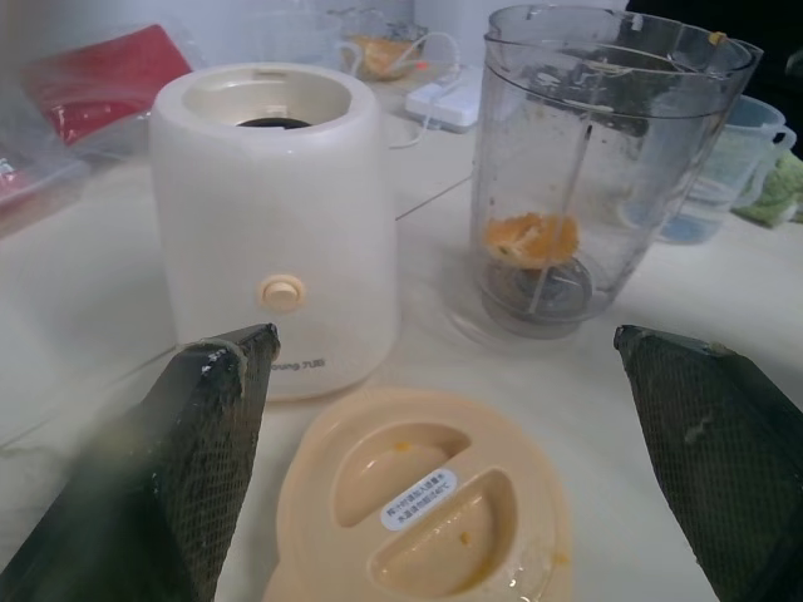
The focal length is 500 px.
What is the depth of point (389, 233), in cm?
26.4
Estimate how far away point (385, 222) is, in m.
0.255
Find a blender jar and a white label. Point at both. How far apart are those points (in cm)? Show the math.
Blender jar: pixel (606, 103), depth ≈ 20.9 cm
White label: pixel (439, 483), depth ≈ 21.6 cm
Offset in the image plane ≈ 18.0 cm
Depth offset = 21.6 - 20.9 = 0.7 cm
Distance = √(offset in the image plane² + depth offset²) = √(18.0² + 0.7²) = 18.0 cm
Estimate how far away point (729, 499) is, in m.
0.066
